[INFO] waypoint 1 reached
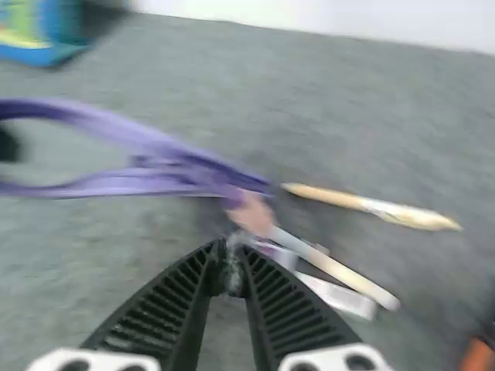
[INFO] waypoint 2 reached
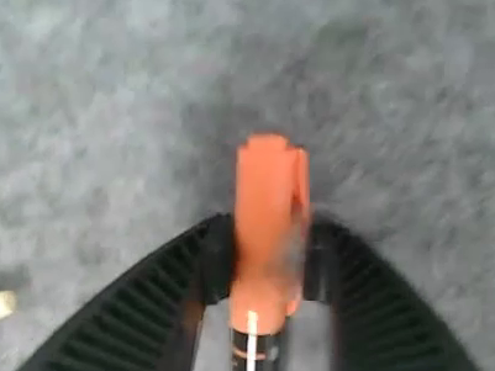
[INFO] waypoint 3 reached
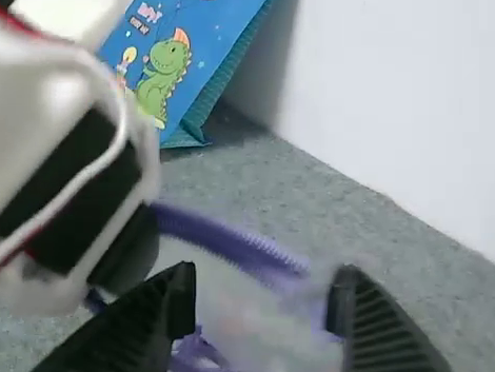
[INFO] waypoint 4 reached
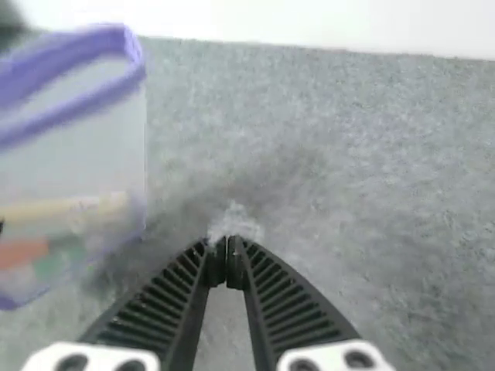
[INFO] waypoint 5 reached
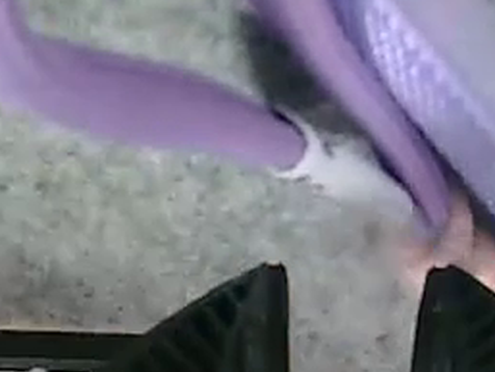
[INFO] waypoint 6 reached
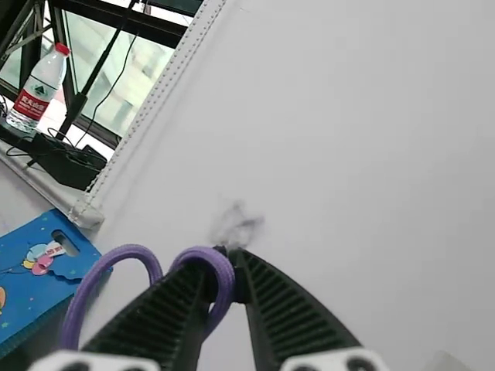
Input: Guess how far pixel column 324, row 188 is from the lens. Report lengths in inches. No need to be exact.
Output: approximately 19 inches
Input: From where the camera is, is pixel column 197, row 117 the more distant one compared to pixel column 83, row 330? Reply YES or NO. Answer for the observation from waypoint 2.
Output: YES
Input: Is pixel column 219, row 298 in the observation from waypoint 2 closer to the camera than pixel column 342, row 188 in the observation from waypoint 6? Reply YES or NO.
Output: YES
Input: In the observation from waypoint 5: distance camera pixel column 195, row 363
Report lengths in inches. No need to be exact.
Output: approximately 4 inches
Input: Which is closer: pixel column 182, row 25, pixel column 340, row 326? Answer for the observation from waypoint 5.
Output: pixel column 182, row 25
